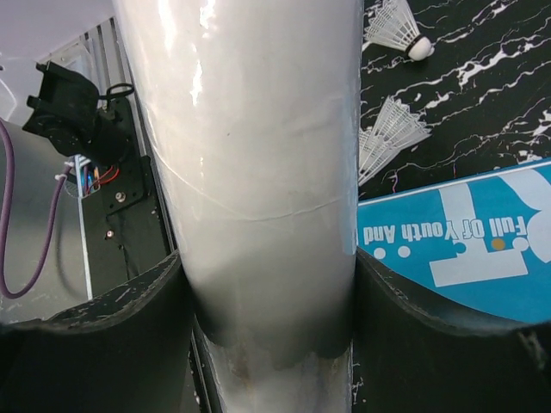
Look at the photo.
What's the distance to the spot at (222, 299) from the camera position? about 10.3 cm
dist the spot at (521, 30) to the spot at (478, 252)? about 27.9 cm
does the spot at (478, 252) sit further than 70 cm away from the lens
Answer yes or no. no
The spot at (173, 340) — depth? about 10.5 cm
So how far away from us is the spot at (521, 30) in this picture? about 39.4 cm
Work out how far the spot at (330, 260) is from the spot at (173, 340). about 5.5 cm
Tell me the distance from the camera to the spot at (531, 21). about 39.4 cm
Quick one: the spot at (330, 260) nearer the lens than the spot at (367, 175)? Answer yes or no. yes
